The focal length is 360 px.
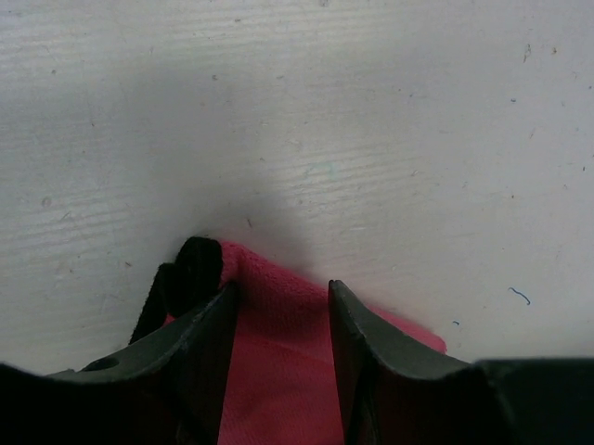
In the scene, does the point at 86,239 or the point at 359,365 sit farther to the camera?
the point at 86,239

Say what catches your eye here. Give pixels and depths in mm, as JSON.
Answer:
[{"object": "red towel", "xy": [278, 372], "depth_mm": 180}]

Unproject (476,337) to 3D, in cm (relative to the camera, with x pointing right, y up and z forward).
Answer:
(10.4, -6.7, 21.5)

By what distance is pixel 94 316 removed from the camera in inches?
5.75

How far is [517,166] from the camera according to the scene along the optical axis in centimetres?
17.8

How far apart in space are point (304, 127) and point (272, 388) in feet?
0.427

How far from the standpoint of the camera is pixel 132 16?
0.115 m

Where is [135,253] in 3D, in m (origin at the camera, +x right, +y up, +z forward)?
(-0.066, -0.011, 0.142)

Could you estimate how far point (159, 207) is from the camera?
0.453 feet

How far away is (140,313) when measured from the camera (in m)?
0.147

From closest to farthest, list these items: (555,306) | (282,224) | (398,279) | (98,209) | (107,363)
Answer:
(107,363) → (98,209) → (282,224) → (398,279) → (555,306)

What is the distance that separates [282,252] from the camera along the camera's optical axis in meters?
0.159

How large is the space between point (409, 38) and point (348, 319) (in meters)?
0.112

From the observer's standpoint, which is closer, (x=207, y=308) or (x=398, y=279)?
(x=207, y=308)

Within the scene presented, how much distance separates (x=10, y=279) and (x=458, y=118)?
19.2cm

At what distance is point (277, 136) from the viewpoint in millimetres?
141

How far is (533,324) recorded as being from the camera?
226 millimetres

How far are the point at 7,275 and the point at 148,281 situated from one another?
1.91 inches
